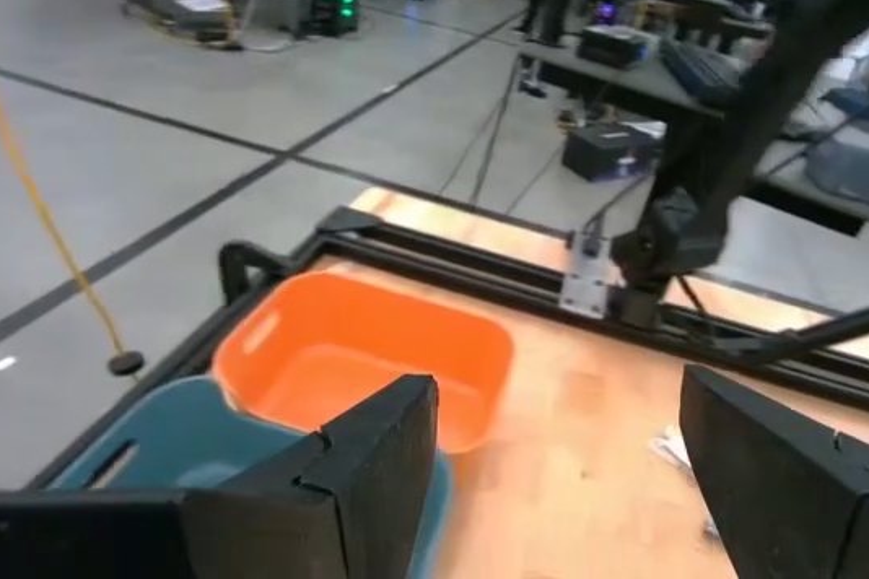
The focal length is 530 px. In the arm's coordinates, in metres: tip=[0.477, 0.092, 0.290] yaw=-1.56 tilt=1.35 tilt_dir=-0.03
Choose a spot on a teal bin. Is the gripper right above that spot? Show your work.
Teal bin: at (165, 441)
Spot straight below the gripper: below the picture
Error right in the picture ≈ -0.197 m
Error up in the picture ≈ 0.149 m
Picture right, in the arm's axes = (cos(yaw), sin(yaw)) = (cos(-1.56), sin(-1.56)) = (0.011, -1.000)
Picture up, in the arm's axes = (-sin(yaw), cos(yaw)) = (1.000, 0.011)
Move = error right · picture right + error up · picture up = -0.197 · (0.011, -1.000) + 0.149 · (1.000, 0.011) = (0.147, 0.199) m
New position = tip + move = (0.477, 0.092) + (0.147, 0.199) = (0.624, 0.291) m
Distance to move = √(0.147² + 0.199²) = 0.247 m
Lined up (within 0.02 m)? 0.247 ≥ 0.02, so no
